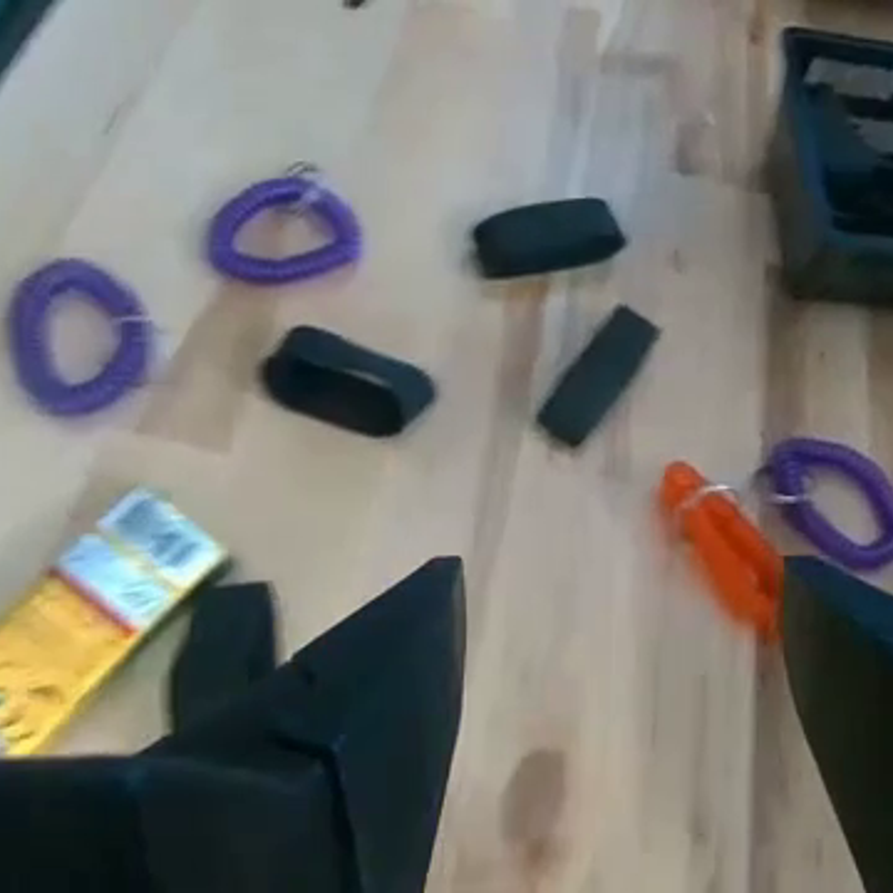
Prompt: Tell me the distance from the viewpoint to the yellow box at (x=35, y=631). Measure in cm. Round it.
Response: Approx. 21 centimeters

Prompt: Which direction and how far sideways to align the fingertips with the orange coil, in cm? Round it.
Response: Right: 4 centimeters

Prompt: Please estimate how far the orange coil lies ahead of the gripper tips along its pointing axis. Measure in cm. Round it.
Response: Approx. 14 centimeters

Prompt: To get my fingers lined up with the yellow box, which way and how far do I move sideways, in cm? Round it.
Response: Left: 15 centimeters

